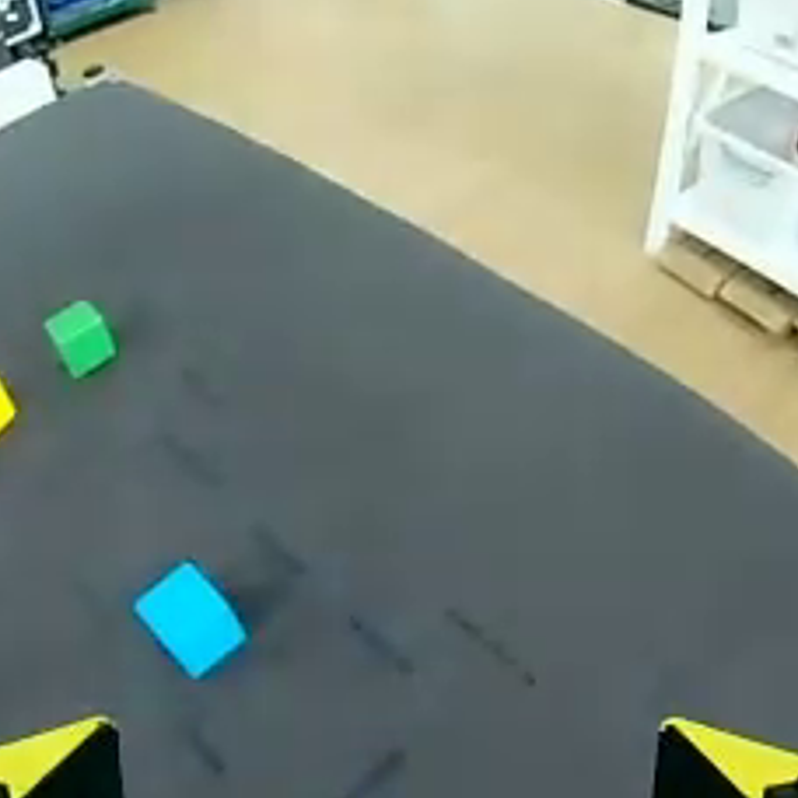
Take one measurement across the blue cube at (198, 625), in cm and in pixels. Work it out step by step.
Actual span ≈ 4.3 cm
Edges: (155, 582), (229, 656)
Apparent span = √((229 − 155)² + (656 − 582)²) = 105 px
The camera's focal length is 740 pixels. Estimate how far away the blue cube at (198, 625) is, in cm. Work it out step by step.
Depth = focal length × actual span / apparent span = 740 × 4.3 / 105 = 30.3 cm
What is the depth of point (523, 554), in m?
0.325
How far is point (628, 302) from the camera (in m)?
1.488
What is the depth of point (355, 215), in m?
0.493
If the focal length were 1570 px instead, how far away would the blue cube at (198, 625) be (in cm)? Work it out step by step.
Depth = focal length × actual span / apparent span = 1570 × 4.3 / 105 = 64.3 cm
